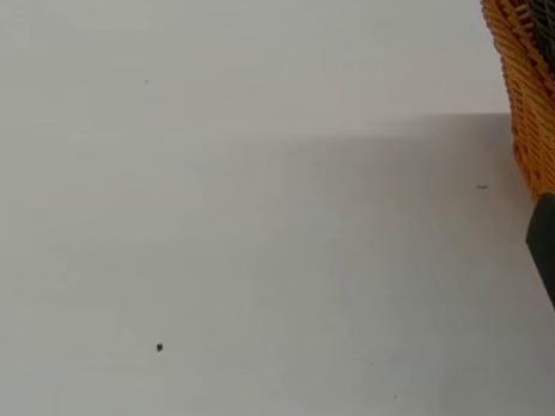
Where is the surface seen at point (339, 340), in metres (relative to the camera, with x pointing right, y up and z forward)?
(0.028, -0.064, 0.370)

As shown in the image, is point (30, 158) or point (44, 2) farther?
point (44, 2)

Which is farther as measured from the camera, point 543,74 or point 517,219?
point 517,219

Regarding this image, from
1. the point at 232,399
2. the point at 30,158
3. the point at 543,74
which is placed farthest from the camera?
the point at 30,158

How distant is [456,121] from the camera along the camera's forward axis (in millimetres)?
516

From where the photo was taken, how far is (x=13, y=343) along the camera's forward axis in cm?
35.5

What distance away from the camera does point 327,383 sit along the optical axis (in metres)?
0.351

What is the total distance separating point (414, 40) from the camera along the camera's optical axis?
1.946ft

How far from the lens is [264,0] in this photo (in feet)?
2.067

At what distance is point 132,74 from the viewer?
0.538 meters

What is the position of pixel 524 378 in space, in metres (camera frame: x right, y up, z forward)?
(0.111, -0.078, 0.361)

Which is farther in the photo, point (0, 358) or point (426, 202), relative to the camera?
point (426, 202)

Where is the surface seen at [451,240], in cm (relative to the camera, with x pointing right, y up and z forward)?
(9.2, -1.9, 42.9)

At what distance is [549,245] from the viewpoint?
0.402 ft

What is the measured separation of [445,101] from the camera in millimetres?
533

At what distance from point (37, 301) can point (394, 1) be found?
0.398 m

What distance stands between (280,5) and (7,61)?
0.218 meters

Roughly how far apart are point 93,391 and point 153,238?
0.103 m

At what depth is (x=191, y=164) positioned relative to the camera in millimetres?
466

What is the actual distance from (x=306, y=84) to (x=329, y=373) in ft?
0.803

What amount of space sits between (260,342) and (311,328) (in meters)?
0.027

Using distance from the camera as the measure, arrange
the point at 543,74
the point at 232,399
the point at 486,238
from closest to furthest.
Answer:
the point at 232,399
the point at 543,74
the point at 486,238

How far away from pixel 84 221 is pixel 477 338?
0.215 metres
